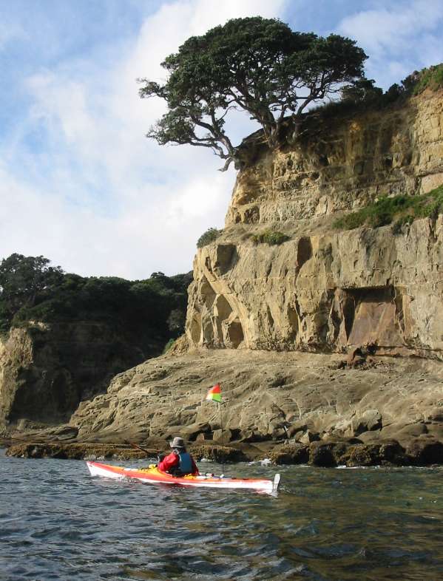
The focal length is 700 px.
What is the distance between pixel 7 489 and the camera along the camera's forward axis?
1888 centimetres

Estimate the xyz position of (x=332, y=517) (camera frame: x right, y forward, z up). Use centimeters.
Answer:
(210, 1316, -428)

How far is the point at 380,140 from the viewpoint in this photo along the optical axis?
3469cm

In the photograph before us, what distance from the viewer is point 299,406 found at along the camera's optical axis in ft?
91.0

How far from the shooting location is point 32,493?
1798 centimetres

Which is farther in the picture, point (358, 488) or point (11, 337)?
point (11, 337)

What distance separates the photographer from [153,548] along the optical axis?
11148 mm

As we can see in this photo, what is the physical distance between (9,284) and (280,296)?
34066 millimetres

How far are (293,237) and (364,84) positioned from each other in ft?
29.2

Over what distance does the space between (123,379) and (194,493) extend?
21.7 m

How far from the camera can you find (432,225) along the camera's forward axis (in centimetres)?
2806

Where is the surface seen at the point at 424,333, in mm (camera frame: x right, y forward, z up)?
(8127, 27938, -1705)

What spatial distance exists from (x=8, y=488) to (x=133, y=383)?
17522mm

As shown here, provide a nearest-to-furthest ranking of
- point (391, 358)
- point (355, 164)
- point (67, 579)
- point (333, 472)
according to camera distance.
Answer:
point (67, 579), point (333, 472), point (391, 358), point (355, 164)

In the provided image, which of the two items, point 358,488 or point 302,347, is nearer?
point 358,488

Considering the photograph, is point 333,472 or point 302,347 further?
point 302,347

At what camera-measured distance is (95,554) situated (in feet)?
35.5

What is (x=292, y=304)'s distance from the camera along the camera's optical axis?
3391cm

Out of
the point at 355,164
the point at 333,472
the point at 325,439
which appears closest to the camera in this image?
the point at 333,472

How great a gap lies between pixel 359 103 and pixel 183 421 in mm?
18777

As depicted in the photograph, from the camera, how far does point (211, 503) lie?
15.8m

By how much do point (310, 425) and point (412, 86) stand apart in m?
18.2

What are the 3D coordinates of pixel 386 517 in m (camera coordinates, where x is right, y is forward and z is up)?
(3.08, 13.00, -4.23)
